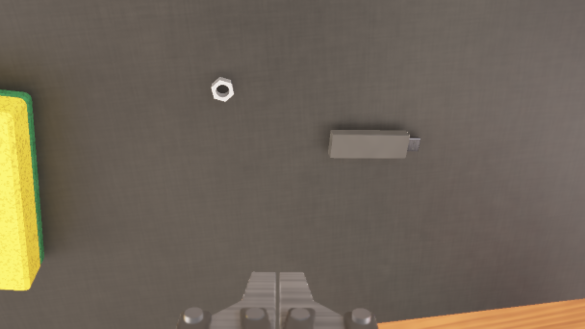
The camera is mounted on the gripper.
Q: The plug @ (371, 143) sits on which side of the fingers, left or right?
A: right
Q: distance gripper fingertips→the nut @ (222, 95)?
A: 11.7 cm
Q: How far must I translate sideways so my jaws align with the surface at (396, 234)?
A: 7.1 cm to the right
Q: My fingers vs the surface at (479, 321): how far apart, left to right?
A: 13.9 cm to the right
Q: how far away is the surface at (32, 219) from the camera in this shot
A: 24.8 cm
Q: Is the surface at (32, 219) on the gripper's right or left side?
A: left
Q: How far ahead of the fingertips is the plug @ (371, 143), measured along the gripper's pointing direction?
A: 11.6 cm
